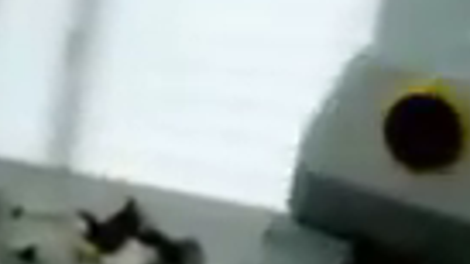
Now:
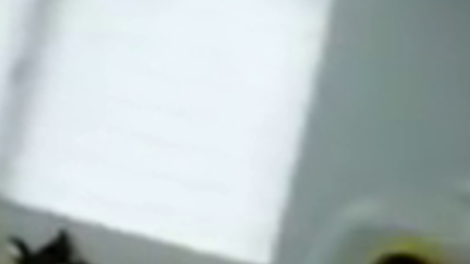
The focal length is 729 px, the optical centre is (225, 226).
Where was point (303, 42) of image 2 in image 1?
out of view
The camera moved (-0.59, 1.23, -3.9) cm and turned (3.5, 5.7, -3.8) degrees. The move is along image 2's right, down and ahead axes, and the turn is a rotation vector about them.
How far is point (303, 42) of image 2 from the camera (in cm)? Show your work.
Match in image 1: out of view, so can't triangulate
Depth by eye: about 256.0 cm
